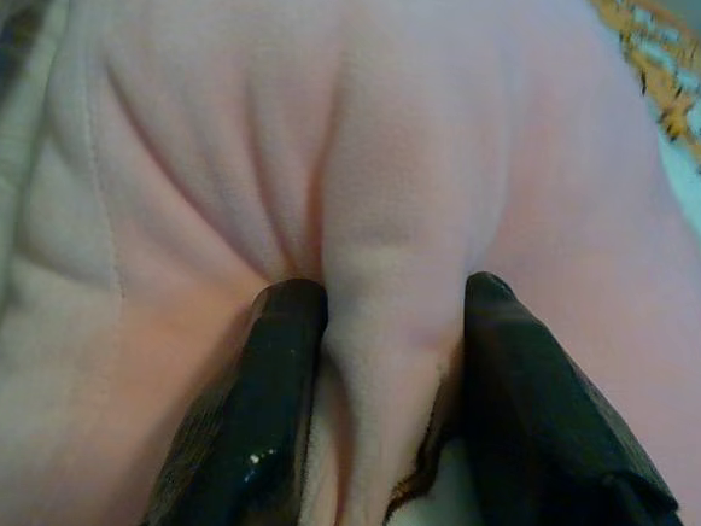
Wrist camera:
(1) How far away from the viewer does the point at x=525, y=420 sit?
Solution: I'd estimate 2.4 inches.
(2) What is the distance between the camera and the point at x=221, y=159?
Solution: 3.7 inches from the camera.
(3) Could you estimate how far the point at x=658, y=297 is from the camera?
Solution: 4.6 inches.
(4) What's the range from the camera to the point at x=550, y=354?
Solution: The camera is 2.6 inches from the point at x=550, y=354.
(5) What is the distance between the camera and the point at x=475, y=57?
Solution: 3.7 inches, roughly.
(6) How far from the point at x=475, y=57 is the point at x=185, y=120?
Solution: Around 2.3 inches, point to point.
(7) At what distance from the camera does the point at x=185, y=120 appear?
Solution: 3.7 inches.
